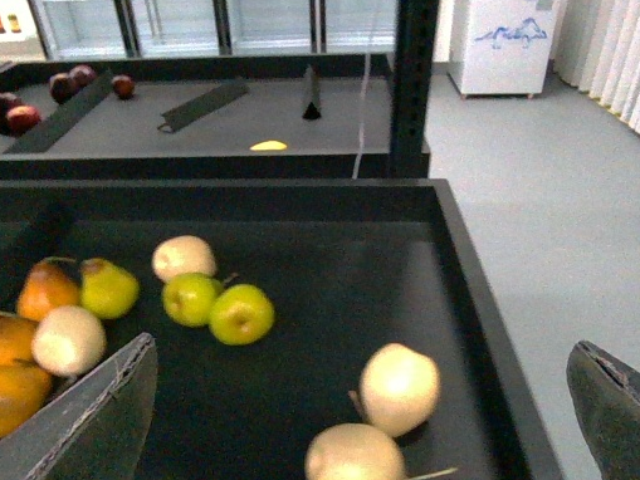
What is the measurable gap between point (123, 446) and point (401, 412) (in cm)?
43.4

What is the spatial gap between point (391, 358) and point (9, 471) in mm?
469

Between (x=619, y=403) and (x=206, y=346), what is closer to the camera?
(x=619, y=403)

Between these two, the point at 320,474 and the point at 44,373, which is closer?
the point at 320,474

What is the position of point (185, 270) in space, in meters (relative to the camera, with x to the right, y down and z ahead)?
(-0.184, 0.042, 0.685)

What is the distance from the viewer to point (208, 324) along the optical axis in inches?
26.15

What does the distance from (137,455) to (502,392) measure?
0.463 meters

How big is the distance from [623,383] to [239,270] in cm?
70.2

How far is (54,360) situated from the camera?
1.833 feet

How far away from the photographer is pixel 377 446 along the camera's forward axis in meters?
0.438

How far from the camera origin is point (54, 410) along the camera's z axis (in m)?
0.075

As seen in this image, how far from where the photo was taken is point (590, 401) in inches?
3.62

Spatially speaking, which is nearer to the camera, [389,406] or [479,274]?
[389,406]

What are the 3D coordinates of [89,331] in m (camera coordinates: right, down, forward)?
(-0.272, 0.108, 0.589)

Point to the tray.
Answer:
[283, 431]

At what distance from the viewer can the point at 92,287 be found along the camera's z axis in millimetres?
662

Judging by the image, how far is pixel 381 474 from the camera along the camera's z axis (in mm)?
419

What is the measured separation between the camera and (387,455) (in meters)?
0.433
